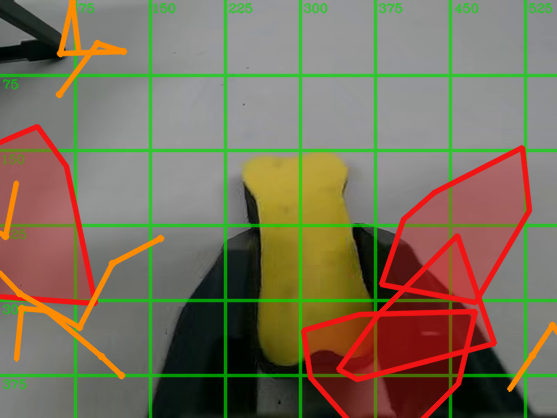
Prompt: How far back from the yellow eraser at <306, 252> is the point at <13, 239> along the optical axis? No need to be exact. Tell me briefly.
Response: Something like 0.03 meters.

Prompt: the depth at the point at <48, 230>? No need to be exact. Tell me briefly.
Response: Around 0.12 meters.

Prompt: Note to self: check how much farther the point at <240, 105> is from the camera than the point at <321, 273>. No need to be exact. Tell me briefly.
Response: The gap is 0.07 meters.

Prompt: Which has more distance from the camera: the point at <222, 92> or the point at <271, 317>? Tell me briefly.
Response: I'd go with the point at <222, 92>.

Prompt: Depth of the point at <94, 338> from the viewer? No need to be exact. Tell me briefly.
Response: Its depth is about 0.10 meters.

